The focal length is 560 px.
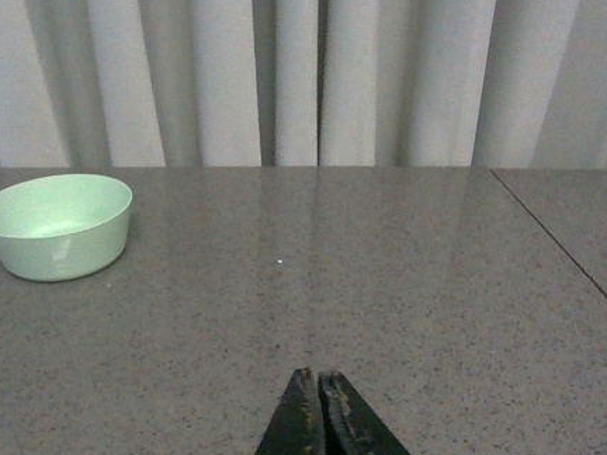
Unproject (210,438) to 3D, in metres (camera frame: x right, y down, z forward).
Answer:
(-0.048, 0.108, 0.278)

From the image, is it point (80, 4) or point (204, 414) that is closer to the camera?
point (204, 414)

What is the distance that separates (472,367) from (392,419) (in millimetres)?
70

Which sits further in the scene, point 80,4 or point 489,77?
point 489,77

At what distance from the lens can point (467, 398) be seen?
31.6 cm

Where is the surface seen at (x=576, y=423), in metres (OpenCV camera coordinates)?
(0.144, 0.104, 0.304)

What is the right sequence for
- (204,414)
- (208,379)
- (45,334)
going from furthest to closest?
(45,334)
(208,379)
(204,414)

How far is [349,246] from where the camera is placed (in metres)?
0.470

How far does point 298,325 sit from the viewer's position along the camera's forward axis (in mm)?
368

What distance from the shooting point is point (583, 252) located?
0.478 m

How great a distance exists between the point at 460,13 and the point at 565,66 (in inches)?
5.48

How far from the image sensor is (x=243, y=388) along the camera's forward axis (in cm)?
31.2

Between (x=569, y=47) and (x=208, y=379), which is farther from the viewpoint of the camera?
(x=569, y=47)

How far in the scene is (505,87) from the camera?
0.625 meters

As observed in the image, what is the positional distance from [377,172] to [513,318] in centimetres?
27.4

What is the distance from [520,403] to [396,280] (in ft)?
0.442

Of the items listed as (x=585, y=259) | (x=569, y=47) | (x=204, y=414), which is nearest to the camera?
(x=204, y=414)

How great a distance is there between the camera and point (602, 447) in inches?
11.41

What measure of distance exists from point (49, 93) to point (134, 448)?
0.447 meters

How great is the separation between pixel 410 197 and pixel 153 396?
34.7 cm

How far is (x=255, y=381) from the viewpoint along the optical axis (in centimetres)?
31.8

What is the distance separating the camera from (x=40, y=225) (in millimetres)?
462

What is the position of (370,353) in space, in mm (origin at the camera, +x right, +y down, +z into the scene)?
(41, 78, 347)
